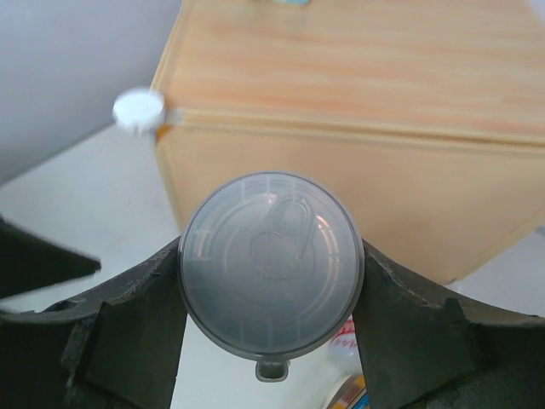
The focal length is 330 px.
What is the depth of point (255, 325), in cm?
10.7
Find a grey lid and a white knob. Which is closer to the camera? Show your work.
Grey lid: pixel (271, 249), depth ≈ 11.3 cm
White knob: pixel (139, 108), depth ≈ 24.1 cm
Compare the depths: 11.3 < 24.1
Closer to the camera: grey lid
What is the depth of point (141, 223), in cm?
54.3
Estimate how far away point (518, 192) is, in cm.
31.3
